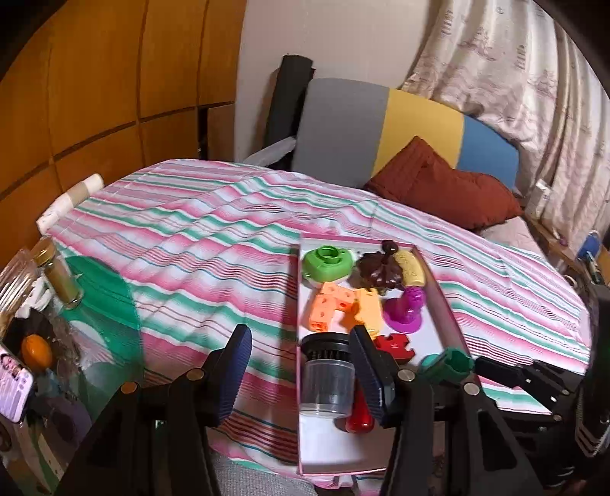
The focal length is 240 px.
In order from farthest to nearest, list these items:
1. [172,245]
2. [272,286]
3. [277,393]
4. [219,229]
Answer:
[219,229], [172,245], [272,286], [277,393]

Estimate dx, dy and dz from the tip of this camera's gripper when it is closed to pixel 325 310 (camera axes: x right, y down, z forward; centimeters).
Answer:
(2.6, 1.1, 11.0)

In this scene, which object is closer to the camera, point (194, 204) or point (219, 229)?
point (219, 229)

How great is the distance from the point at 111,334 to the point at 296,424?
22.8 cm

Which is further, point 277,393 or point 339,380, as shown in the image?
point 277,393

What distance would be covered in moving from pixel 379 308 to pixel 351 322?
1.35 inches

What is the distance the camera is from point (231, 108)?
1.135 meters

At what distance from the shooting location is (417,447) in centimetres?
4.3

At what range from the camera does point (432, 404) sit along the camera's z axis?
0.192ft

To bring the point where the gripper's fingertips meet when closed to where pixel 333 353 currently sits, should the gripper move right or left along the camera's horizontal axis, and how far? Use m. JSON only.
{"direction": "right", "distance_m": 0.027}

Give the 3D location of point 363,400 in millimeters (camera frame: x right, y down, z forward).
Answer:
(52, 111, 167)

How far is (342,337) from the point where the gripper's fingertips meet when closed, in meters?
0.060

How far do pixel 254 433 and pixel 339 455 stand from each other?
74 millimetres

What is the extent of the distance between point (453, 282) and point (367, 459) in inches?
12.01

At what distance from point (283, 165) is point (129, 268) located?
0.957 m

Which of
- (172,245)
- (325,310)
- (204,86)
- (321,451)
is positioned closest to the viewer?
(321,451)

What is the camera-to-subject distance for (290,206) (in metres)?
0.447

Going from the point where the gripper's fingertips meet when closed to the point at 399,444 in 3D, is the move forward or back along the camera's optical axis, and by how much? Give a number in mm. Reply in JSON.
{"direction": "back", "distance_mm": 84}

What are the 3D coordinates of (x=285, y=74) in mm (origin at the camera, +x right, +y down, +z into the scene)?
(-76, -976, 898)

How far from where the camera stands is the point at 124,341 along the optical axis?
200 millimetres

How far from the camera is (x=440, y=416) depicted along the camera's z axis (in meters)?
0.062

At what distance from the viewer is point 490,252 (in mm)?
438

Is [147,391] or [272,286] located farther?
[272,286]

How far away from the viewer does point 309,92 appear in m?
0.874

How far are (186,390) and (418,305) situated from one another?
24.3 centimetres

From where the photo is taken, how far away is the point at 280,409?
179 mm

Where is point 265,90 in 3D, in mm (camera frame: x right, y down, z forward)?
(-204, -1035, 1087)
